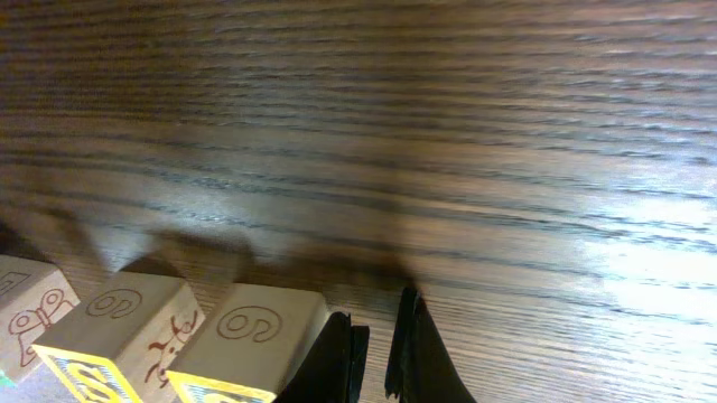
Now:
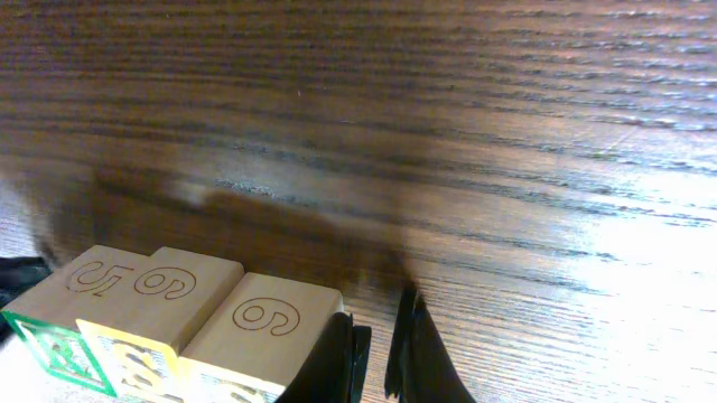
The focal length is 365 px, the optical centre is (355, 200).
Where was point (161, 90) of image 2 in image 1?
[67, 124]
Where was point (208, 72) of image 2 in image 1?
[102, 108]
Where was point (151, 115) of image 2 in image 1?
[63, 147]
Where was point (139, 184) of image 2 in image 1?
[65, 206]
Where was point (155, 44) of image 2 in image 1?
[54, 85]
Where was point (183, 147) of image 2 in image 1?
[95, 173]
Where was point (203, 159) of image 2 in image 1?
[113, 183]
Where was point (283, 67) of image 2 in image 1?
[161, 103]
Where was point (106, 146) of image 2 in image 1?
[31, 174]
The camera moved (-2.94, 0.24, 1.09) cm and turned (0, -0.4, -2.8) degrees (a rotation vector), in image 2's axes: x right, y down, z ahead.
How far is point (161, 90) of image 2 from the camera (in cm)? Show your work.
Match in image 1: (67, 124)
Lens distortion: small
Corrected for the turn = (67, 124) rotated by (0, 0.4, 2.8) degrees = (75, 111)
Parallax in x = 75 - 161 = -86 px
Pixels from centre = 75 - 355 = -280 px
Depth = (focal length · move right - pixels from centre · move ahead) / parallax = (365 · (-2.94) - (-280) · 1.09) / (-86) = (-1073.1 - (-305.2)) / (-86) = -767.9 / (-86) = 8.9 cm
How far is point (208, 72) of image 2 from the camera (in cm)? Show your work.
Match in image 1: (102, 108)
Lens distortion: small
Corrected for the turn = (102, 108) rotated by (0, 0.4, 2.8) degrees = (111, 96)
Parallax in x = 111 - 208 = -97 px
Pixels from centre = 111 - 355 = -244 px
Depth = (focal length · move right - pixels from centre · move ahead) / parallax = (365 · (-2.94) - (-244) · 1.09) / (-97) = (-1073.1 - (-265.96)) / (-97) = -807.14 / (-97) = 8.3 cm
